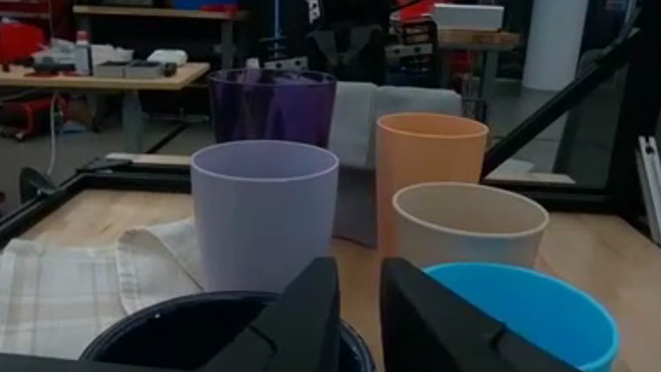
How far into the scene is the point at <25, 9>, counting from the camera? In centimetres, please. Roughly is fine. 515
So how far is the point at <317, 30> from the point at <104, 211>? In centimetres, please. Roughly is fine. 36
Does the point at <317, 30> fall at a range of less than 30 cm from the camera? Write 1 for yes and 0 for no. 0
Relative to the camera, is the point at <402, 42> farther off than the point at <613, 203>? Write 1 for yes and 0 for no. 0
Is the point at <596, 30> farther from the camera than the point at <338, 239>? Write 1 for yes and 0 for no. 1
Kindly provide the distance between the point at <338, 239> and the point at <402, 42>. In centimetres, please. Roughly is fine. 21
From the point at <25, 9>, how far is the point at <613, 203>? In centimetres, please. Roughly is fine. 570
